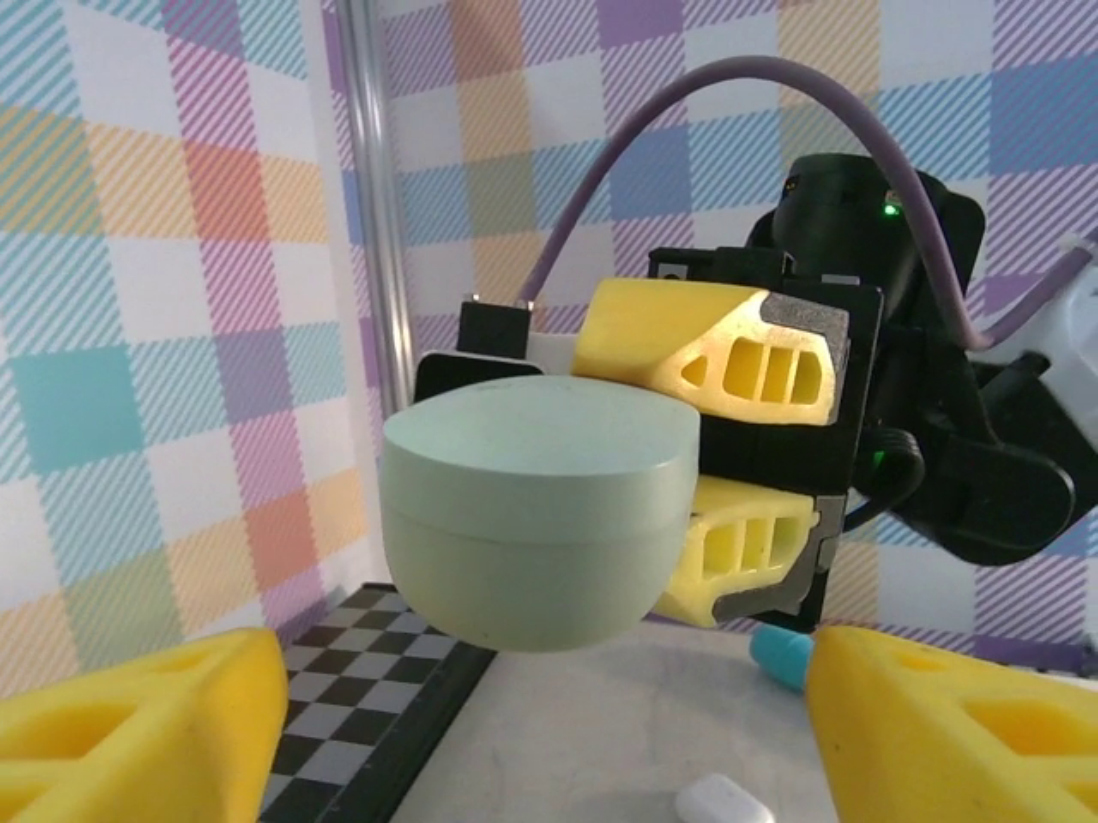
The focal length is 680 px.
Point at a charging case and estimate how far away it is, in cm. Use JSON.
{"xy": [539, 492], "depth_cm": 7.5}
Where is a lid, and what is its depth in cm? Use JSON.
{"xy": [517, 458], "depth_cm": 7.9}
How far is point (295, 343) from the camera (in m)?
0.73
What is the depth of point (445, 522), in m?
0.08
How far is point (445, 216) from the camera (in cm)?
81.8
